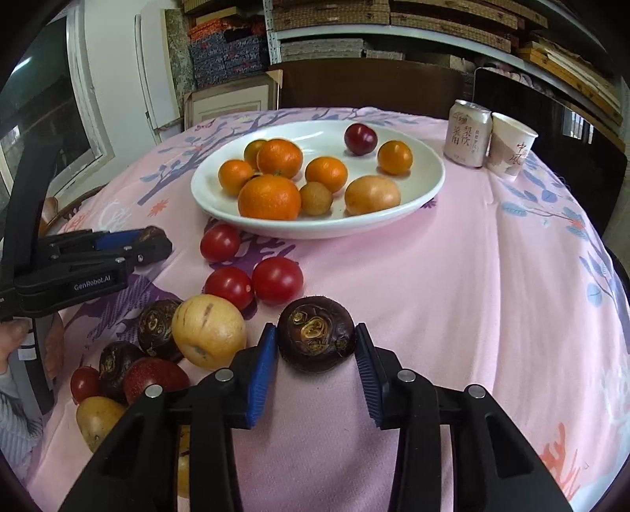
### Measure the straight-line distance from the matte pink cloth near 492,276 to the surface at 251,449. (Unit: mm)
approx. 194 millimeters

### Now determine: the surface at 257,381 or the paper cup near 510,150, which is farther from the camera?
the paper cup near 510,150

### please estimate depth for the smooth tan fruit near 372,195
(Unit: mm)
approx. 167 millimeters

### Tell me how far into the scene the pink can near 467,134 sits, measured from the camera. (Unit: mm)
approx. 241 millimeters

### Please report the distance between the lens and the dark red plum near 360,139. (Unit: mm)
approx. 252 millimeters

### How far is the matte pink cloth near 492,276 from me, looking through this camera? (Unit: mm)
approx. 148 millimeters

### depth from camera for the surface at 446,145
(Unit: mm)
approx. 283 millimeters

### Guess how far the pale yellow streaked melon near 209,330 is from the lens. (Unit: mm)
approx. 104 millimeters

